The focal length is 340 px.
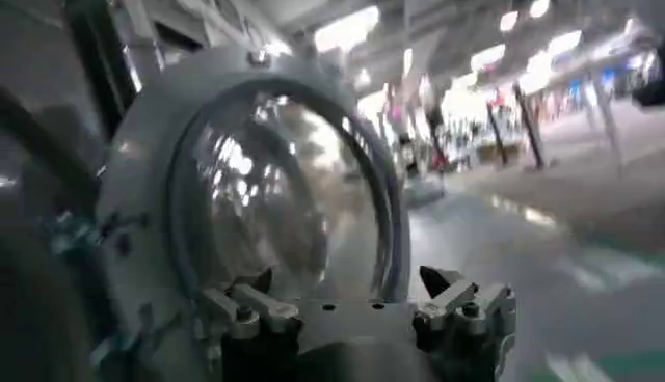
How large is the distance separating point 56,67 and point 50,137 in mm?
111

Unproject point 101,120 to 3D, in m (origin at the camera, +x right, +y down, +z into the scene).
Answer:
(-0.293, -0.094, 0.430)

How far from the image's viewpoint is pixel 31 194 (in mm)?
310

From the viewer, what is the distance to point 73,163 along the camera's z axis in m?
0.338

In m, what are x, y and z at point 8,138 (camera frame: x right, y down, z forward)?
(-0.284, -0.050, 0.299)

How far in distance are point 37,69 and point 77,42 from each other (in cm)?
9.0

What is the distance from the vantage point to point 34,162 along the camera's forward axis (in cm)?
31.3

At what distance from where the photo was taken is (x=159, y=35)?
575 mm

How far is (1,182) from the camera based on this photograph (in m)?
0.295

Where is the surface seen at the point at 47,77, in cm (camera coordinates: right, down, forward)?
(-30.9, -12.7, 36.7)

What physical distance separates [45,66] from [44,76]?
1.3 cm

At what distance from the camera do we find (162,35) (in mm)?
580

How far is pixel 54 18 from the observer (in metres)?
0.399

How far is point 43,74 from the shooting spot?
364mm

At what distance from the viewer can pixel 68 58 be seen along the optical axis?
40.3 centimetres
